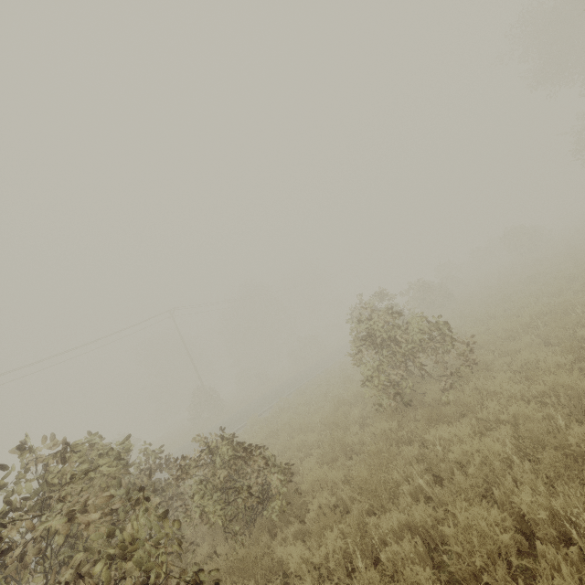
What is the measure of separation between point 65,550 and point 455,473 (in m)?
5.78

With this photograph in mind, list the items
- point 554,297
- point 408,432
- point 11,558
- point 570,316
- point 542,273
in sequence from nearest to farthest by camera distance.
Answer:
1. point 11,558
2. point 408,432
3. point 570,316
4. point 554,297
5. point 542,273

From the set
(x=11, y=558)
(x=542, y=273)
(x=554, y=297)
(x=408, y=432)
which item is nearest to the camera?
(x=11, y=558)

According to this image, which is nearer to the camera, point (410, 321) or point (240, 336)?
point (410, 321)

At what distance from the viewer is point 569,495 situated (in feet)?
10.9

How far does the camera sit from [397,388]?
7.41m

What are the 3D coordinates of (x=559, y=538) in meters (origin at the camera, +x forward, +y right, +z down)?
(3.01, 2.75, 2.53)

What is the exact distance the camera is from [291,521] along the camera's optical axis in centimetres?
566

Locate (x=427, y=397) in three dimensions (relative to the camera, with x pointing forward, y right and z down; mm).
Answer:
(7426, 3423, 2657)

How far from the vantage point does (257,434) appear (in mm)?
12219

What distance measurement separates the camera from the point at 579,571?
2738 mm

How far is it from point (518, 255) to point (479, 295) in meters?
14.5

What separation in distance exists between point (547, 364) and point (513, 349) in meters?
2.22

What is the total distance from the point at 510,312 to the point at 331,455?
31.2ft

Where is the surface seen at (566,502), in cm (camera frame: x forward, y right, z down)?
(326, 305, 234)

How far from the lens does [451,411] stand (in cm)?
614

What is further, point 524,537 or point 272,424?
point 272,424

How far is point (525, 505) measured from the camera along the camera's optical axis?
10.6 ft

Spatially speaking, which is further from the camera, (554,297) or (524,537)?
(554,297)

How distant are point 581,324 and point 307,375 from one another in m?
18.4
